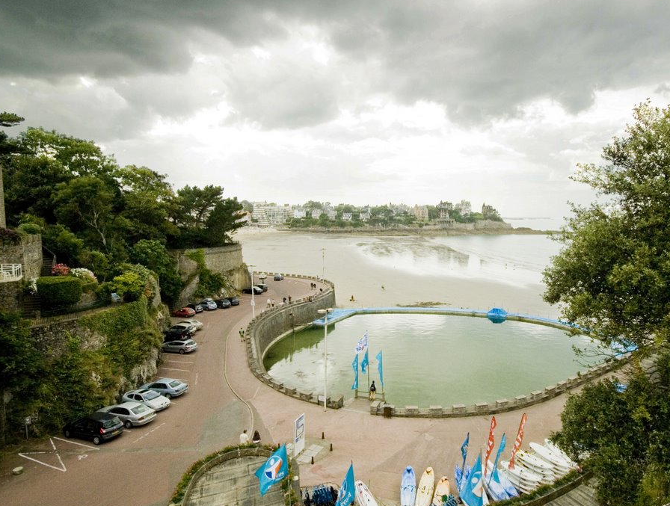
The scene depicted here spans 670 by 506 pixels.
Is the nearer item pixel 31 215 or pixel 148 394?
pixel 148 394

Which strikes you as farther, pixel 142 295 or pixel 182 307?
pixel 182 307

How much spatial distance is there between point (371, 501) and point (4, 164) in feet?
150

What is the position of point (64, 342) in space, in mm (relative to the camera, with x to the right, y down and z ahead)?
(-14101, 4704, 20575)

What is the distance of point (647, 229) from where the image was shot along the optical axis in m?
10.4

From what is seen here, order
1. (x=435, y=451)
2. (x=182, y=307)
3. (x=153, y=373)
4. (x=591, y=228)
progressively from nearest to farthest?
(x=591, y=228) < (x=435, y=451) < (x=153, y=373) < (x=182, y=307)

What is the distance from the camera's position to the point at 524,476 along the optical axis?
14.2 metres

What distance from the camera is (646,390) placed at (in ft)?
34.9

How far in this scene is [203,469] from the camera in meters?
13.8

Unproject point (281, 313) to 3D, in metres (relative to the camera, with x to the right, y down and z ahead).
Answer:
(-5.34, 6.09, 39.20)

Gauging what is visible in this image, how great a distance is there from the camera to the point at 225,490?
510 inches

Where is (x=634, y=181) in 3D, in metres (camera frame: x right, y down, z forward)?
(8.38, -1.98, 10.95)

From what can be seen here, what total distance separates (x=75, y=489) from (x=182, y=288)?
27863 mm

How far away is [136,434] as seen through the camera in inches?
730

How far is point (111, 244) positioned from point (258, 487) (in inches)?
1133

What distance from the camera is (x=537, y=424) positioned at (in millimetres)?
19149

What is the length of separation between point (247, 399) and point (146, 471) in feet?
22.4

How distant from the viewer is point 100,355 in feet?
71.6

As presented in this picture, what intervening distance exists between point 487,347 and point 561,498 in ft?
77.7

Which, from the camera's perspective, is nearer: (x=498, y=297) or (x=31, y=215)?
(x=31, y=215)

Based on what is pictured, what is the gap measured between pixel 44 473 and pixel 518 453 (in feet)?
62.1

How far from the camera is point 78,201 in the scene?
33178 mm

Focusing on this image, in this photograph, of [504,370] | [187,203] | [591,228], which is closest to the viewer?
[591,228]
